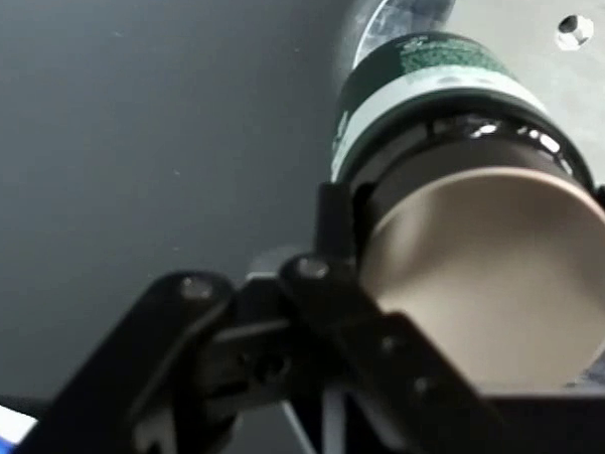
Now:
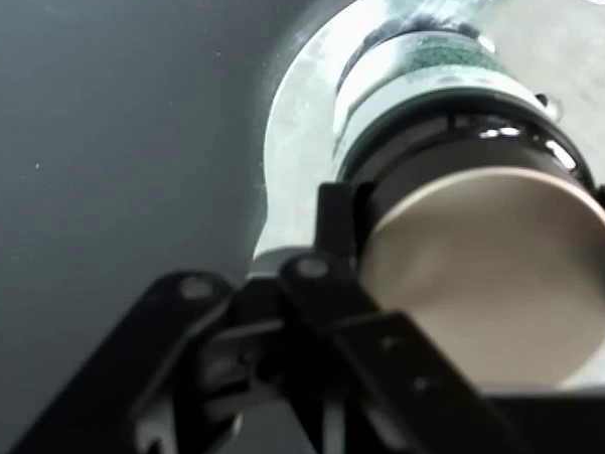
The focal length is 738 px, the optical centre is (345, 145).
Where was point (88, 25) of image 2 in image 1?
[189, 53]
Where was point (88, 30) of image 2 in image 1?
[190, 57]
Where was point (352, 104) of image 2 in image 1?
hidden
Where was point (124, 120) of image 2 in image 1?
[235, 120]
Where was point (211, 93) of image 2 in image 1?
[298, 81]
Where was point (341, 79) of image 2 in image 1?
hidden
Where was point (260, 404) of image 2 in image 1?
on the gripper
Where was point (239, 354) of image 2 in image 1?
on the gripper
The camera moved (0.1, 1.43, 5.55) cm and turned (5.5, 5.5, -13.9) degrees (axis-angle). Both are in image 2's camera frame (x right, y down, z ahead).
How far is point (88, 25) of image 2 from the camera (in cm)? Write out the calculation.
Same point in image 1: (189, 53)
Lens distortion: small
Without the rotation = (189, 53) rotated by (-5.5, -5.5, 13.9) degrees = (135, 79)
Shift in y = 79 - 25 = 54 px
Pixels from centre = 79 - 145 = -66 px
Depth = (focal length · move down - pixels from centre · move ahead) / shift = (738 · 1.43 - (-66) · 5.55) / 54 = (1055.34 - (-366.3)) / 54 = 1421.64 / 54 = 26.3 cm
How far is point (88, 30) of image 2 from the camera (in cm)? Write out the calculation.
Same point in image 1: (190, 57)
Lens distortion: small
Without the rotation = (190, 57) rotated by (-5.5, -5.5, 13.9) degrees = (135, 83)
Shift in y = 83 - 30 = 53 px
Pixels from centre = 83 - 145 = -62 px
Depth = (focal length · move down - pixels from centre · move ahead) / shift = (738 · 1.43 - (-62) · 5.55) / 53 = (1055.34 - (-344.1)) / 53 = 1399.44 / 53 = 26.4 cm
